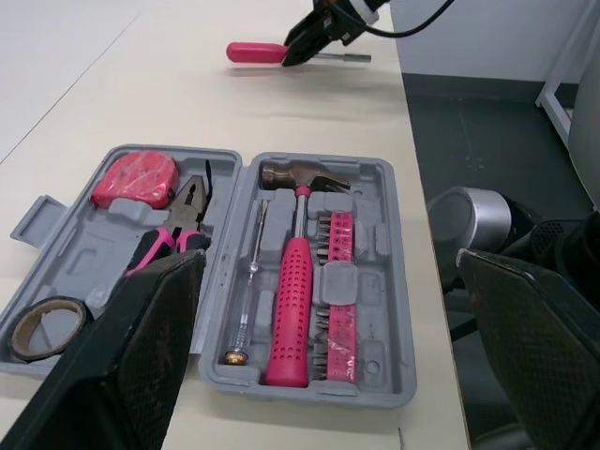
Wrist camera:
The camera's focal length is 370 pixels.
Q1. Distance of the spot at <36, 214> from the lens? I need it in centimetres.
A1. 27 cm.

Q2. Report the depth value at the pink bit strip at <342, 341>. I need it in centimetres.
A2. 22 cm.

Q3. Is the spot at <230, 110> or is the spot at <427, 359> the farther one from the camera?
A3. The spot at <230, 110>.

Q4. Tell me the distance from the viewpoint to the thin screwdriver at <250, 272>. I need it in centimetres.
A4. 26 cm.

Q5. Say which is nearer to the lens: the spot at <382, 169> or the spot at <119, 37>.
A5. The spot at <382, 169>.

Q6. Work out how far the spot at <227, 381> is from the camera's viewpoint. I need it in centimetres.
A6. 20 cm.

